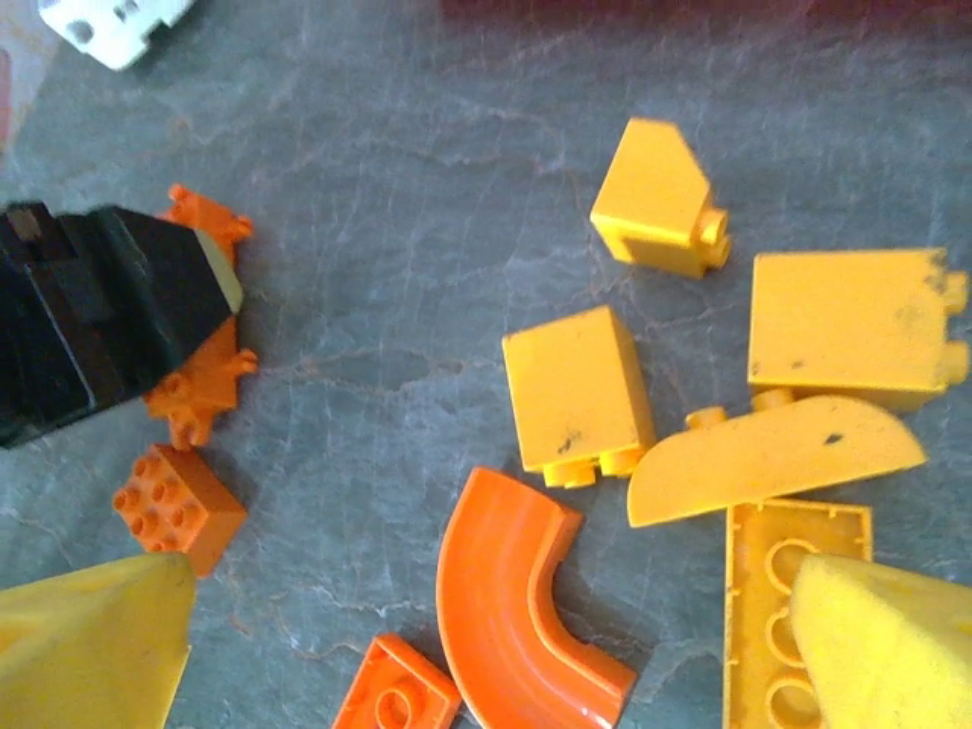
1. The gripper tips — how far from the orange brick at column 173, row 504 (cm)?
about 18.3 cm
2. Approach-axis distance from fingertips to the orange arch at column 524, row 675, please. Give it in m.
about 0.040 m
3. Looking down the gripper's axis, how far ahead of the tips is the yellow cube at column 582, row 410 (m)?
about 0.065 m
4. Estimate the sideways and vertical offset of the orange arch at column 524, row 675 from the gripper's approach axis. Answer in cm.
0.9 cm to the right; 7.7 cm down
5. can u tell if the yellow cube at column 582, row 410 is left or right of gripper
right
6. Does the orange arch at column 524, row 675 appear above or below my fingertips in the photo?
below
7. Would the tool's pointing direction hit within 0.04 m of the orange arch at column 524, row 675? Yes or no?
no
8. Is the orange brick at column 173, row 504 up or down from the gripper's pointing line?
down
